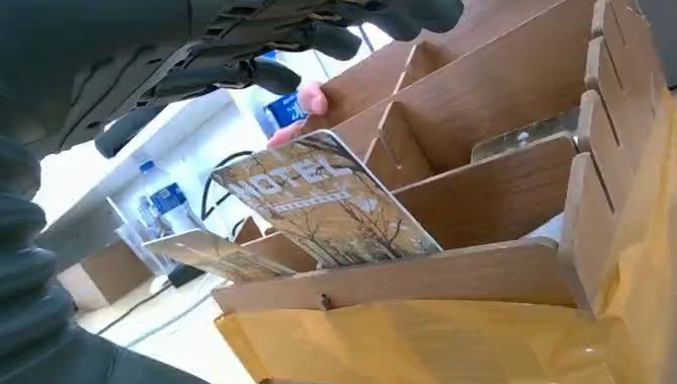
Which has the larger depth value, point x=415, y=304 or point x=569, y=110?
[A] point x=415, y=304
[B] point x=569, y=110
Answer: B
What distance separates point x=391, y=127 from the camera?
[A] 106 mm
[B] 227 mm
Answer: B
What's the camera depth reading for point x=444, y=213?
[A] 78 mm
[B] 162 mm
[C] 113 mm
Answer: B
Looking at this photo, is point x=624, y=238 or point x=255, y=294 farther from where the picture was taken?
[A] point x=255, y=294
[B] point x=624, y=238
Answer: A
